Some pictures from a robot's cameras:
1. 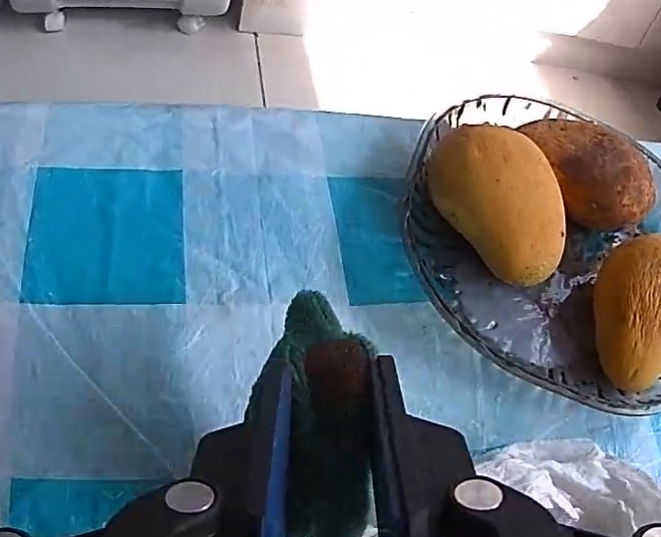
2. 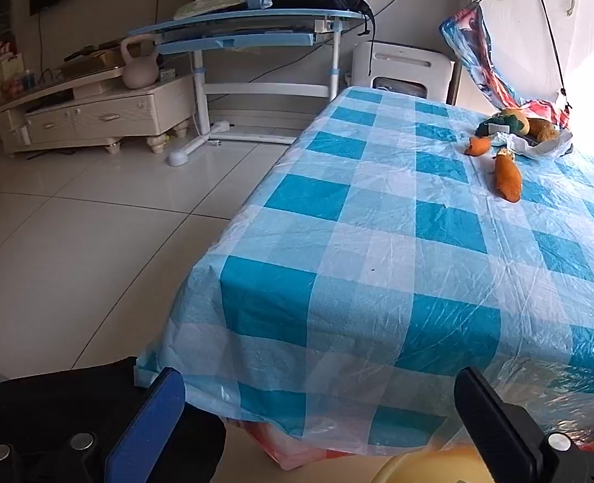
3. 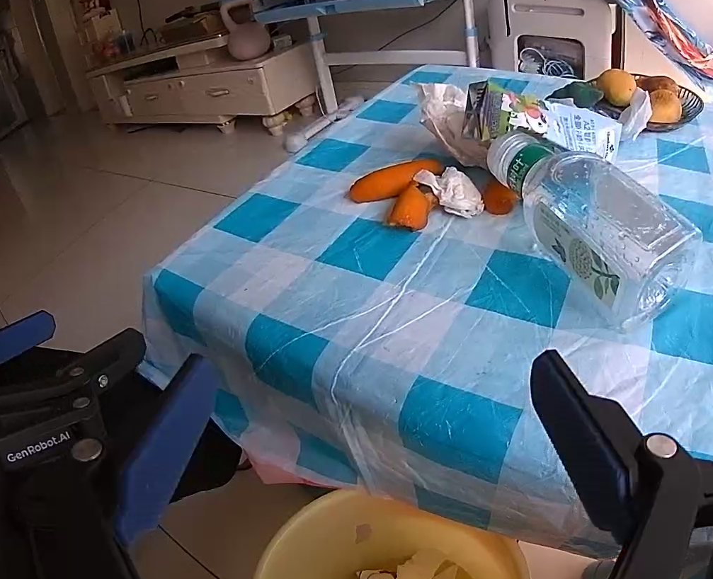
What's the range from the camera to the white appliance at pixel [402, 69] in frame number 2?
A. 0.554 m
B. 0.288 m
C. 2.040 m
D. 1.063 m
D
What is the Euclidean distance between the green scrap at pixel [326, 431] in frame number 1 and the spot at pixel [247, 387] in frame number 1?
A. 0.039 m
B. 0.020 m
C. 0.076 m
C
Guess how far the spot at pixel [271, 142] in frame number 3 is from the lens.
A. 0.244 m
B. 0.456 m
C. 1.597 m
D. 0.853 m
C
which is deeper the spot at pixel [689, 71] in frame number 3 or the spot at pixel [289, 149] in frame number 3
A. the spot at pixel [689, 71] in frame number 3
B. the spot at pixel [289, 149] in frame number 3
B
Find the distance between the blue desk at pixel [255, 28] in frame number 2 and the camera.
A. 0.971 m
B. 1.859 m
A
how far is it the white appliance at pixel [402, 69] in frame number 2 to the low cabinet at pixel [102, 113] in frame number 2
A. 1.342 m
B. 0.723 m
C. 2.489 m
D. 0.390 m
A
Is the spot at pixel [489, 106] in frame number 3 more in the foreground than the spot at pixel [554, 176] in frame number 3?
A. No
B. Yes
A
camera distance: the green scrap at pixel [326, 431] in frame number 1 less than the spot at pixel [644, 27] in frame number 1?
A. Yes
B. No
A
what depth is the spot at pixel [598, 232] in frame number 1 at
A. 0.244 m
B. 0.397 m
A
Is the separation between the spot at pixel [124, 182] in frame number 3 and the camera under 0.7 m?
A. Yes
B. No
B
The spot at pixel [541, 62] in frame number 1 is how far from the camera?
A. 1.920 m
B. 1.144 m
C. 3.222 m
B
